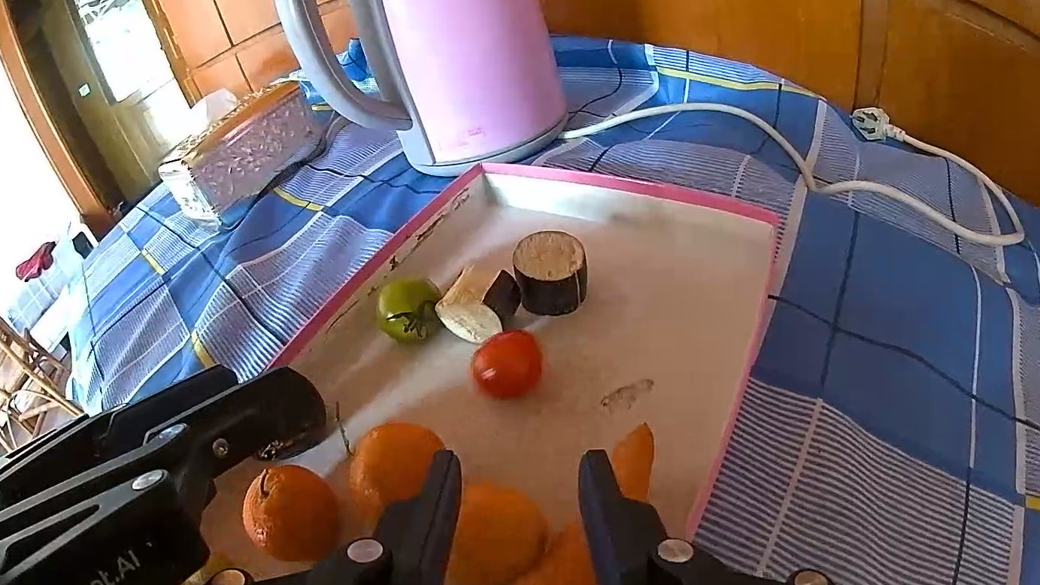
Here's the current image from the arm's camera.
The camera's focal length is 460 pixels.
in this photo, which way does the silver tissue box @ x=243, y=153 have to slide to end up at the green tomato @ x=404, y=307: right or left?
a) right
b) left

a) right

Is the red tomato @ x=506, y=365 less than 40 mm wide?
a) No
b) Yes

b) Yes

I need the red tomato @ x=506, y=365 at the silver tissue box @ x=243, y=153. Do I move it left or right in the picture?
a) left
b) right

a) left

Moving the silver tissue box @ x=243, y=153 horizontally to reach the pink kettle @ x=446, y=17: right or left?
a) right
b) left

a) right

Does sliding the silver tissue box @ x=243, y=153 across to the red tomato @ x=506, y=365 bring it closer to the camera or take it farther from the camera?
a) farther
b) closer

b) closer

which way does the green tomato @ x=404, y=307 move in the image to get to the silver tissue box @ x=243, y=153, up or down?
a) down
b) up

b) up

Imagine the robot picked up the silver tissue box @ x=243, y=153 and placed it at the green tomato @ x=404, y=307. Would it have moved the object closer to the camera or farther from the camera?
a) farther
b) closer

b) closer

